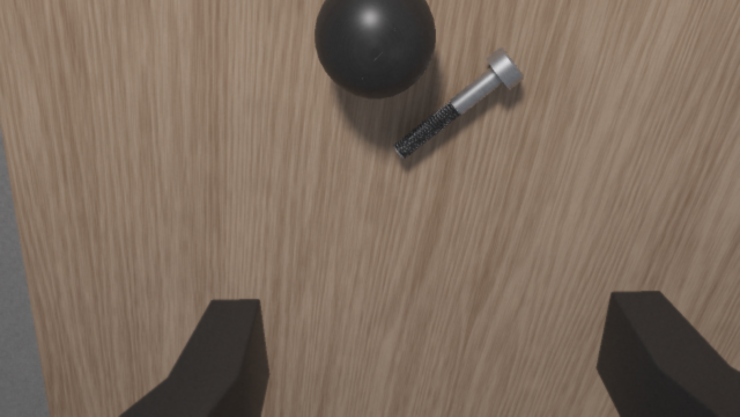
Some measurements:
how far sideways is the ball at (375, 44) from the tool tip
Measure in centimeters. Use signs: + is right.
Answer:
-0.9
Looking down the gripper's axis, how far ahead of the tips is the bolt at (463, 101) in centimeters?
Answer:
14.2
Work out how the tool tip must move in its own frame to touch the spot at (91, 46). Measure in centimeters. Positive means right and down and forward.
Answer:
(-12.1, -1.6, 15.8)
